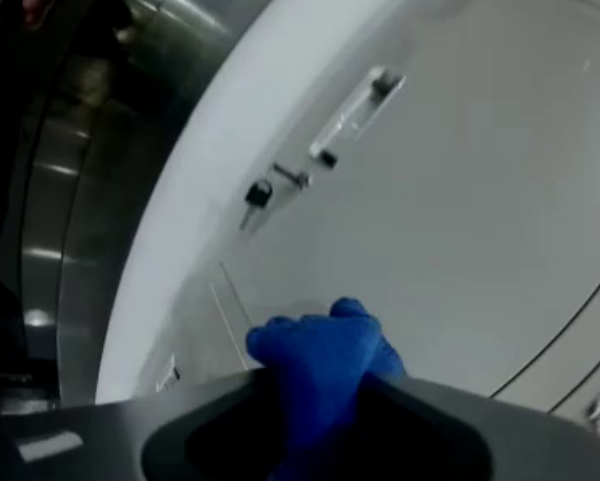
Query: which is nearer, the spot at pixel 512,246 or the point at pixel 316,410
Result: point at pixel 316,410
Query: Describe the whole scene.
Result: A camera looks down on a pale, smooth surface with a curved white edge, and a bright blue object shows at the bottom between dark gripper parts. A few small items lie near the edge, including a clear piece with dark ends and something like a key with a black head. A shiny dark grey area is on the left, and thin dark curved lines cross the lower right.
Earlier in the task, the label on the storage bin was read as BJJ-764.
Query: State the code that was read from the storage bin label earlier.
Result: The storage bin label was read as BJJ-764.
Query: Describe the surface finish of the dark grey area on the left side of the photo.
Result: It looks smooth and shiny, with bright streaks of reflected light.
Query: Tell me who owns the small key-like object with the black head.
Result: I can't tell who owns it from this photo.
